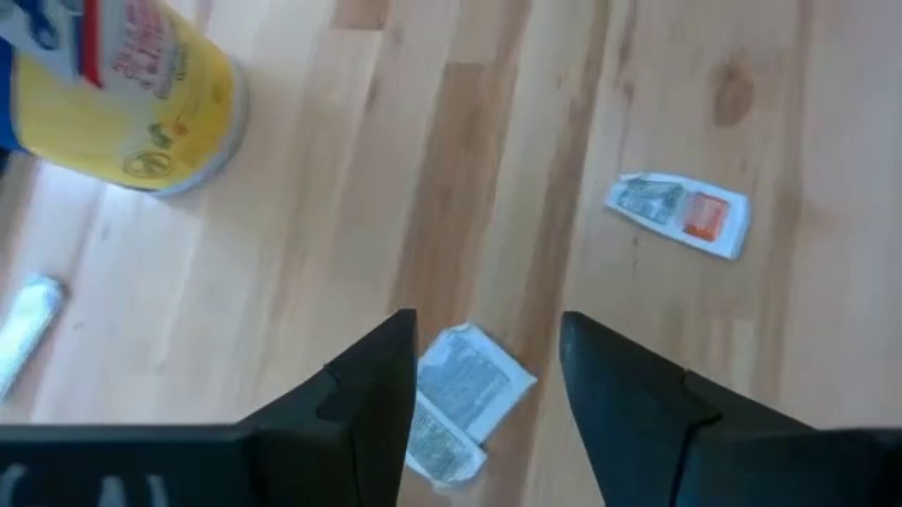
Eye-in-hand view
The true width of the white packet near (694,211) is 0.031 m.
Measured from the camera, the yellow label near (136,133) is 0.232 m away.
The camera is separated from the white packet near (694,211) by 0.219 m.
